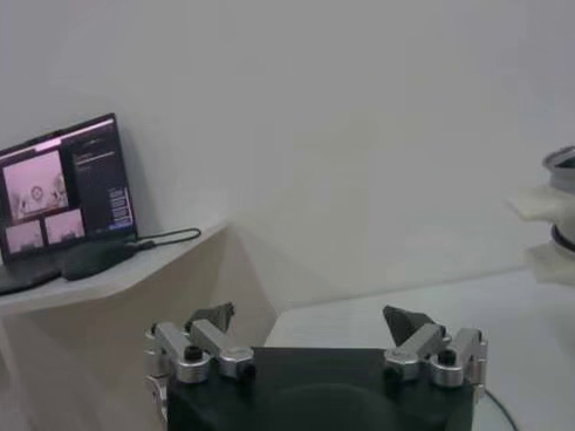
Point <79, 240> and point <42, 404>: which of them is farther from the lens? Point <42, 404> is the more distant one.
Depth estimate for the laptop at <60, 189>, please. Roughly 80.6 centimetres from the viewpoint.
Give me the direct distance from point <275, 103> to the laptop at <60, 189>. It's about 48.7 centimetres.
